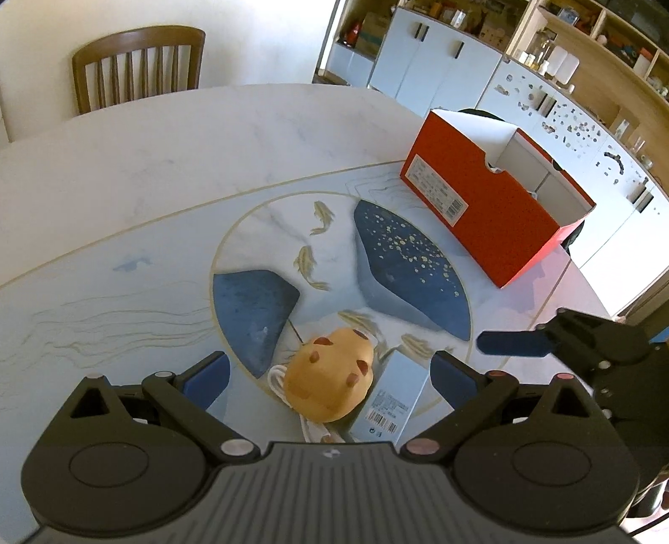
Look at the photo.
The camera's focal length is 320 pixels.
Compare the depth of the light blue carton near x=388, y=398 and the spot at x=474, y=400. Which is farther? light blue carton near x=388, y=398
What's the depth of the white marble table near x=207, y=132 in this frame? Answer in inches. 14.6
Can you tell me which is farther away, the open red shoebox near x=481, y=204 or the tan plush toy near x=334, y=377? open red shoebox
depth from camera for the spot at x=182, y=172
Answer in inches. 12.3
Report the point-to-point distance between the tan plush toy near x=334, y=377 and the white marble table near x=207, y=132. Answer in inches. 14.3
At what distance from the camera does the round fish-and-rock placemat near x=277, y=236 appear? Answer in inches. 11.5
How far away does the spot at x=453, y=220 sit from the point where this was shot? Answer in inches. 14.5
